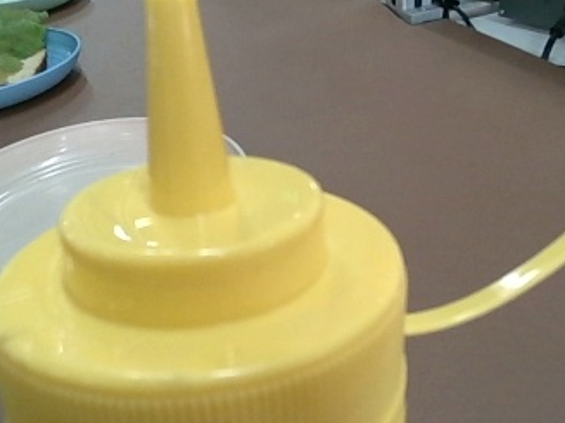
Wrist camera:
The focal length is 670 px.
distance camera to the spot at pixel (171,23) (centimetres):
8
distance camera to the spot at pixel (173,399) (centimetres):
7
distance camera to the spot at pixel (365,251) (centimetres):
9
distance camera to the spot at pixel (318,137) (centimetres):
49
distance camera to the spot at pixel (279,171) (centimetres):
9
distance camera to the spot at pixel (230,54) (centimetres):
66
